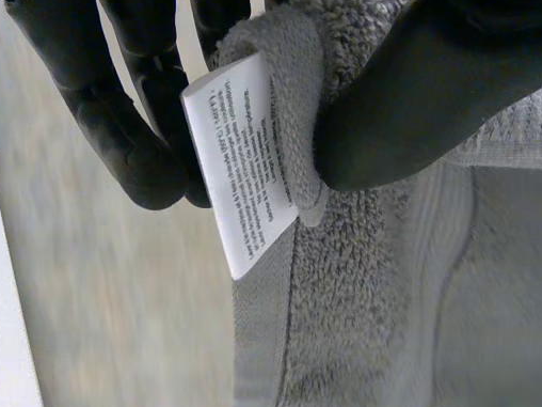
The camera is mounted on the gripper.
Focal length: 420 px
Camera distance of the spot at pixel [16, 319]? ~49.4cm
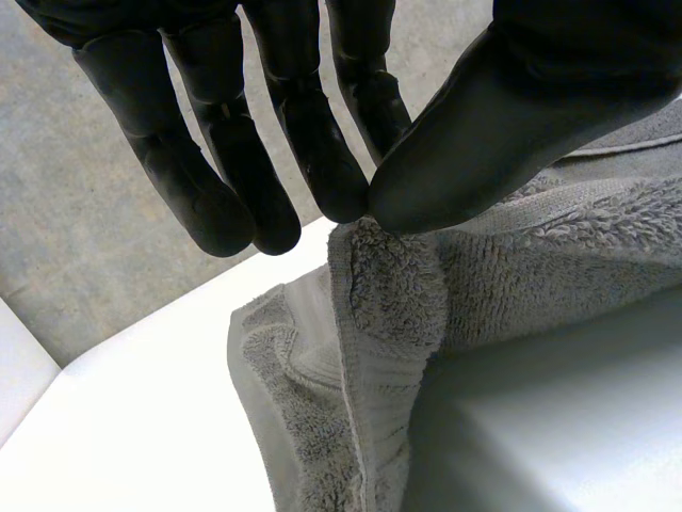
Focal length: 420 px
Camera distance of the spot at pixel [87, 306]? ~68.6cm
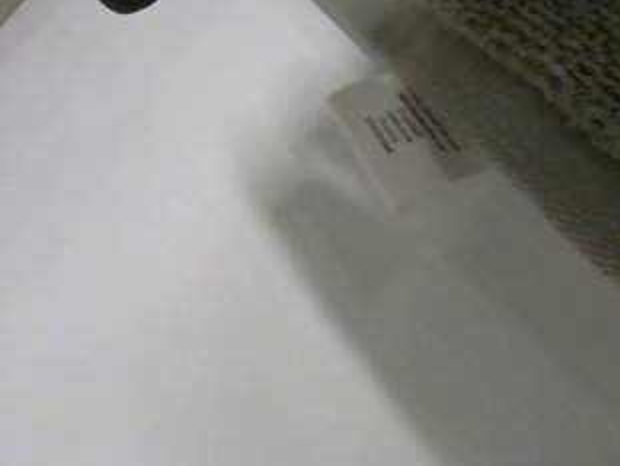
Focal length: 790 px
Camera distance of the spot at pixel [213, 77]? ~30.3cm
